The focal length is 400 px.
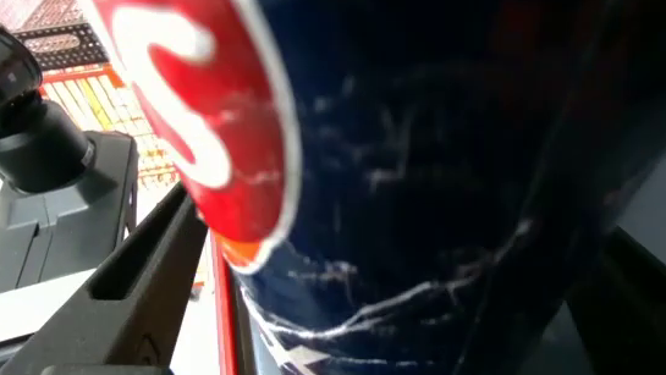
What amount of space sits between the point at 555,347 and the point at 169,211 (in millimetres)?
172

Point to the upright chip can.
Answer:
(446,182)

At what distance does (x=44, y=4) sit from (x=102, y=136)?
42.4 centimetres

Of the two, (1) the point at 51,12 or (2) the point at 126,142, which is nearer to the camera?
(2) the point at 126,142

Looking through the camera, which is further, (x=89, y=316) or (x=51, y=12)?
(x=51, y=12)

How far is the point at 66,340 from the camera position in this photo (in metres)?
0.069

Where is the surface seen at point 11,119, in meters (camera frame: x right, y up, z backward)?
(-0.302, 0.064, -0.383)

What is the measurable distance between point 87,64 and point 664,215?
2.415 ft

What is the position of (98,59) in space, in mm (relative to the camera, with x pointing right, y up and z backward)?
(-360, 197, -624)

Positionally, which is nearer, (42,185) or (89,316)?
(89,316)

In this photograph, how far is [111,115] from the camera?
72.0cm

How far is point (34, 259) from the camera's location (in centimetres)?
37.9

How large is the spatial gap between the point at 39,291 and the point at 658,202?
0.466 m

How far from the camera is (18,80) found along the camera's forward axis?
0.367 metres

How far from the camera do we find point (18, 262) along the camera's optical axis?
1.242 feet

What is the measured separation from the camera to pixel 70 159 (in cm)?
42.6

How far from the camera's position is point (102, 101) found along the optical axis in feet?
2.283

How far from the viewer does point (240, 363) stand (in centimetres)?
18.1
